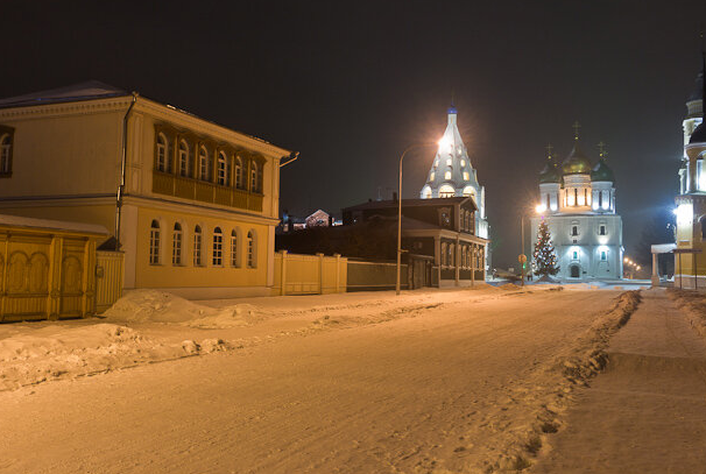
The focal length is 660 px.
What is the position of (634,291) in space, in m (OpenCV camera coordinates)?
(20.55, 4.00, 47.71)

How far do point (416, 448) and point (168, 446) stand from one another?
7.22ft

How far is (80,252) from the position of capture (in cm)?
1845

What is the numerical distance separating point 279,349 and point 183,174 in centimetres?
1464

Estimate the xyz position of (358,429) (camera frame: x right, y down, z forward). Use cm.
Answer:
(5, 190, 657)

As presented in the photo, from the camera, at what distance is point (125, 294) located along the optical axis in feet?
66.3

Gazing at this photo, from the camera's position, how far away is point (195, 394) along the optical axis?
331 inches

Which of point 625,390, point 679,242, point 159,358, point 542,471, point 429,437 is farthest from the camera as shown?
point 679,242

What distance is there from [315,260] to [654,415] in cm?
2705

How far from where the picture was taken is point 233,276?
28.5m

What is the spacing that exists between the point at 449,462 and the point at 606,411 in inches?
118

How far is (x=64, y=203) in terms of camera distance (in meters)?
24.1

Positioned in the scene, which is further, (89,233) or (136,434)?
(89,233)

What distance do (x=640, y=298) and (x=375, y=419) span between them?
36.0 meters

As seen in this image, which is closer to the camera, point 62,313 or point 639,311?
point 62,313

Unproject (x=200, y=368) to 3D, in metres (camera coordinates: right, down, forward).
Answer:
(-2.42, 2.09, 10.58)

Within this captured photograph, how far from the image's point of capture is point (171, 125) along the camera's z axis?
81.3 feet

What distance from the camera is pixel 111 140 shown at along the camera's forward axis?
23365 millimetres

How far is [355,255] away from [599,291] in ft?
66.0

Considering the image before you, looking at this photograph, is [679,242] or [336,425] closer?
[336,425]

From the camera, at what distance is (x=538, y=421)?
270 inches

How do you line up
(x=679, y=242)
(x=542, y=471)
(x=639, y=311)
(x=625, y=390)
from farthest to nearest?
(x=679, y=242) → (x=639, y=311) → (x=625, y=390) → (x=542, y=471)

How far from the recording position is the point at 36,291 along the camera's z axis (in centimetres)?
1701
